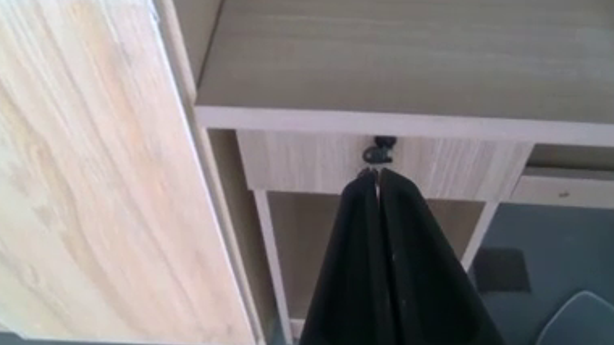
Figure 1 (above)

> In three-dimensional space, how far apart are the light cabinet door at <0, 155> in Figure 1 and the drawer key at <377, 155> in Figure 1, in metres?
About 0.385 m.
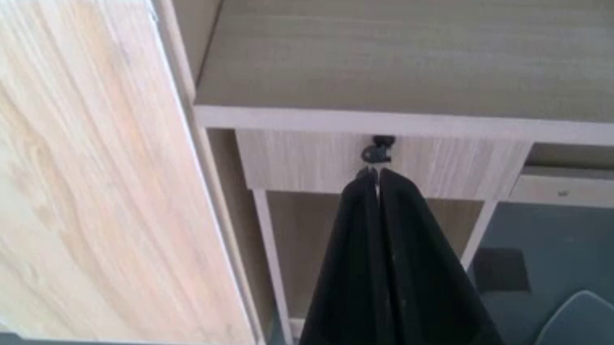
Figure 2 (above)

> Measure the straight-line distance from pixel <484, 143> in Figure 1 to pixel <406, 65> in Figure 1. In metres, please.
About 0.105 m.
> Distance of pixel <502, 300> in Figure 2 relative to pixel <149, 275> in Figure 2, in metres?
About 0.751 m.
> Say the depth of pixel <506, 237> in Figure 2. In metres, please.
About 1.195 m.
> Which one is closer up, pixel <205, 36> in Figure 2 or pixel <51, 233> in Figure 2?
Pixel <205, 36> in Figure 2.
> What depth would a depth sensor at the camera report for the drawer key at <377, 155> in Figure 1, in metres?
About 0.514 m.
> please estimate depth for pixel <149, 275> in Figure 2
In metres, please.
About 0.759 m.
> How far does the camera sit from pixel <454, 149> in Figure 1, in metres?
About 0.527 m.
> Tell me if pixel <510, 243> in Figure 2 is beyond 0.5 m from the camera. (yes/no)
Yes.
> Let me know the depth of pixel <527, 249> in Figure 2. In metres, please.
About 1.176 m.
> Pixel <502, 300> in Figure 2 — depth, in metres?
About 1.125 m.
